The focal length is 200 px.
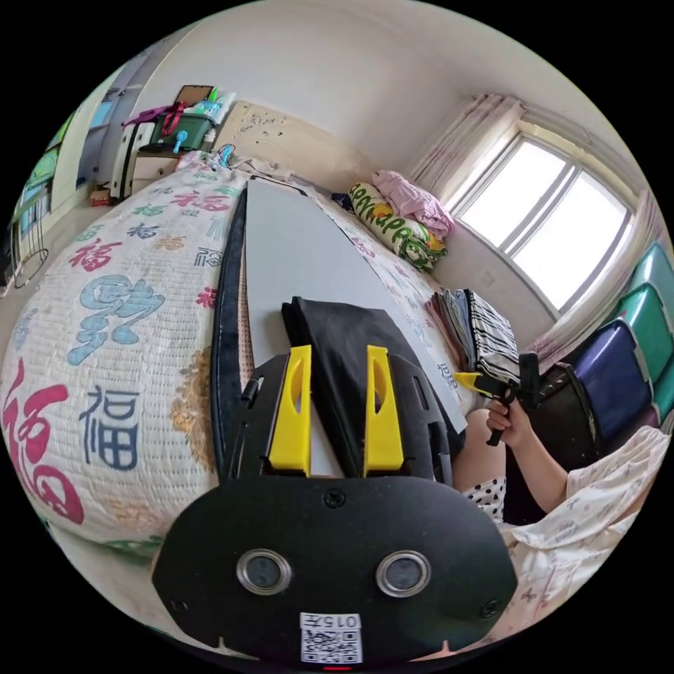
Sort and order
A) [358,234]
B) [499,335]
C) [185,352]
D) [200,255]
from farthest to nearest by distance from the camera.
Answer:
[358,234], [499,335], [200,255], [185,352]

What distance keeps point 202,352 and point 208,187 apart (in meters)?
1.254

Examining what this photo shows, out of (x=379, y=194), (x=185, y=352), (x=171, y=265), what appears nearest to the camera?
(x=185, y=352)

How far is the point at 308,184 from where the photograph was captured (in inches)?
91.52

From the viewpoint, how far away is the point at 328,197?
7.760 ft

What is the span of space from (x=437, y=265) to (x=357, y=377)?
2.545 m

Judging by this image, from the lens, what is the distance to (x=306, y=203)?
1.407 metres

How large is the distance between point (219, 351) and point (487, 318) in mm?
1343

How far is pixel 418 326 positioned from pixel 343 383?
2.284 ft

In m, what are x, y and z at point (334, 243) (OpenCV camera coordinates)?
(-0.021, -0.545, 0.993)

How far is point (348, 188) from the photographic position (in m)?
2.596

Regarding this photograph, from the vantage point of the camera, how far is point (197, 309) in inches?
14.51

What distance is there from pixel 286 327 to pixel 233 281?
199 millimetres

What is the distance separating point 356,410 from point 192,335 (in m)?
0.356

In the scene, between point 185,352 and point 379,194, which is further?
point 379,194

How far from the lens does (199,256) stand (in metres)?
0.457

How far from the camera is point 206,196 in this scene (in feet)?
2.440

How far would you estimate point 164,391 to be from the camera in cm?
24.1

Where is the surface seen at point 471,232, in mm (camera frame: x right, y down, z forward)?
(1658, -1390, 1897)

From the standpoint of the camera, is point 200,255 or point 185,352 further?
point 200,255

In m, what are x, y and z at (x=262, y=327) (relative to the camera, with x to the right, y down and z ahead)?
(-0.166, -0.037, 0.412)

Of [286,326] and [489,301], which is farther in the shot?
[489,301]

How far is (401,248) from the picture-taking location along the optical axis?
193.2 centimetres
